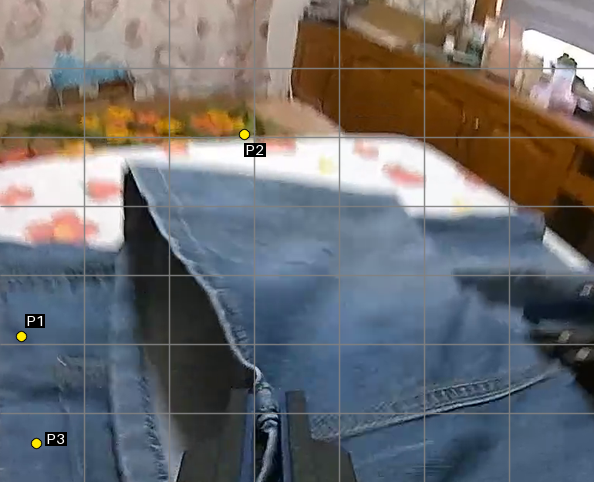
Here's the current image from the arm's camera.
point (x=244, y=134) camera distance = 1.3 m.
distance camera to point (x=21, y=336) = 0.2 m.
